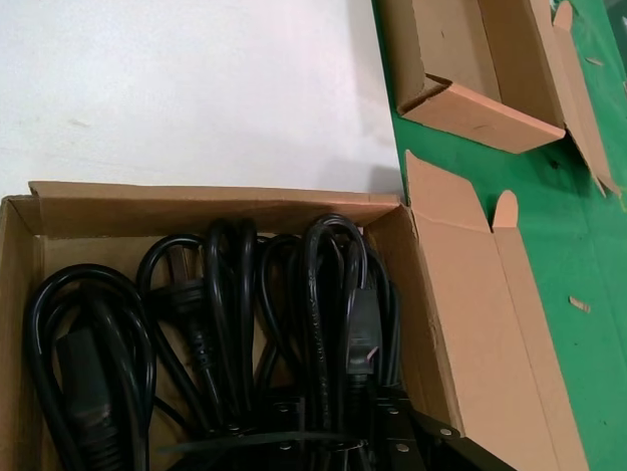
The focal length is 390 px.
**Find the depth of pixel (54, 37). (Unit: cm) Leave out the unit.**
20.1

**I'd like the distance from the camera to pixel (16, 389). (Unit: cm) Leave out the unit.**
13.0

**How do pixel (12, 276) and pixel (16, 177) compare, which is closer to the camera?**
pixel (12, 276)

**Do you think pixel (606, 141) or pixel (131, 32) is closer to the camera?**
pixel (131, 32)

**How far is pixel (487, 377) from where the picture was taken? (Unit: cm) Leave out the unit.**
29.3

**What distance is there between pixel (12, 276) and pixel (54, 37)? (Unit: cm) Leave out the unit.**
13.6

